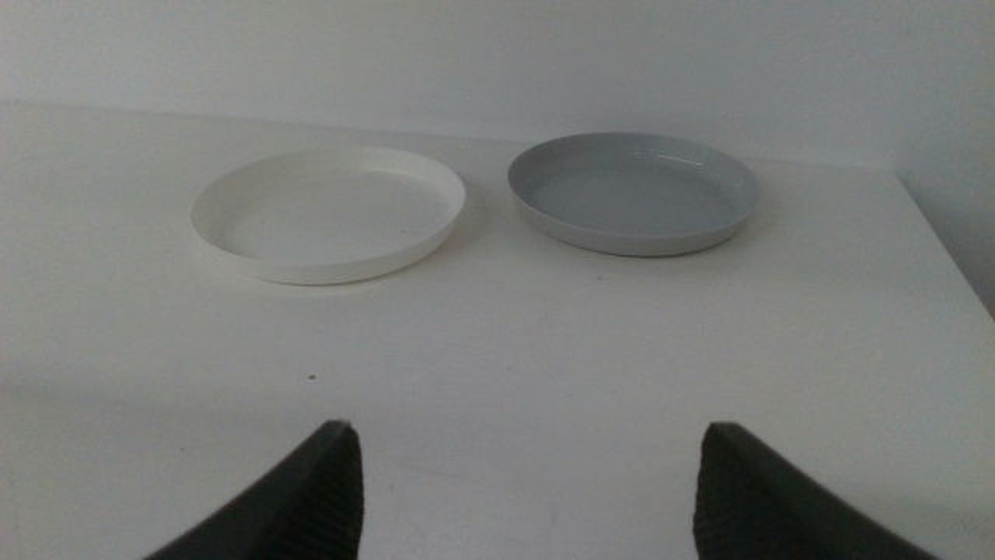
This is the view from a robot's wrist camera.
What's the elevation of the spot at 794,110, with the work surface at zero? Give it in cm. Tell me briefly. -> It's 4.2 centimeters up.
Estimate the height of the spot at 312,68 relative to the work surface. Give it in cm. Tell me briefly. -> Its height is 4.7 centimeters.
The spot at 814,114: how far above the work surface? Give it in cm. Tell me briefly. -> Its height is 4.0 centimeters.
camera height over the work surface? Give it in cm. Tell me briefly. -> It's 24.1 centimeters up.
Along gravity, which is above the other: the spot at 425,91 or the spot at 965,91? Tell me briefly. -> The spot at 965,91 is higher.
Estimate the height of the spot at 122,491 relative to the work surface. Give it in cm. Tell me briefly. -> It's 0.0 centimeters up.
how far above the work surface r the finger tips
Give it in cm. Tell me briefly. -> I'd estimate 15.0 centimeters.
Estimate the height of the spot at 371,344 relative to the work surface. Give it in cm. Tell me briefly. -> It's 0.0 centimeters up.
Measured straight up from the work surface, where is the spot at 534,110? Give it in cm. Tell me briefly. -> It's 2.5 centimeters up.
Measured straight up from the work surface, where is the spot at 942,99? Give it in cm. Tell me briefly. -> It's 6.1 centimeters up.
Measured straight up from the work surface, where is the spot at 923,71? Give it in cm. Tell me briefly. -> Its height is 8.0 centimeters.
